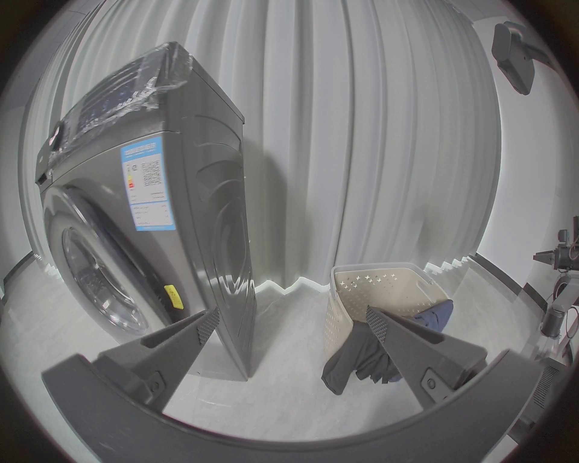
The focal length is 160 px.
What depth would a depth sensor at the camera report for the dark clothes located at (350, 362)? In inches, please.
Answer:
11.6
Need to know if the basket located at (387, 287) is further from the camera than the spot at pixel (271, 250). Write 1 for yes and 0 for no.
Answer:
0
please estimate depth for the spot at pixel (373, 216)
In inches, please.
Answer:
32.0
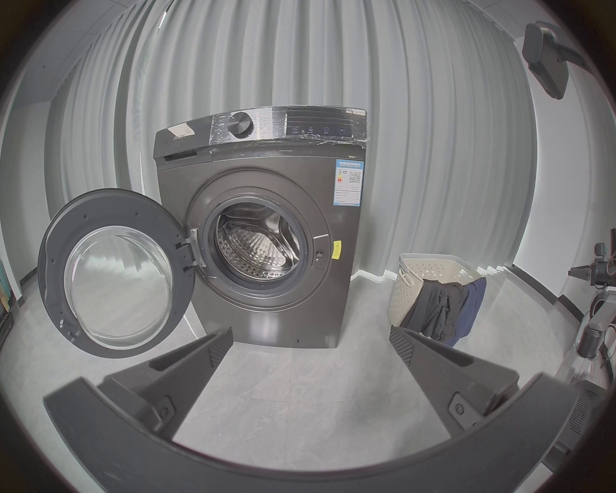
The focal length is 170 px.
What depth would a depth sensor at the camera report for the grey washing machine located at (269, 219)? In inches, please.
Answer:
28.3
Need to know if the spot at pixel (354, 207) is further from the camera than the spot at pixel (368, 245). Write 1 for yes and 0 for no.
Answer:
0
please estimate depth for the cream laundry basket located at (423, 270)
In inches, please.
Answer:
29.8
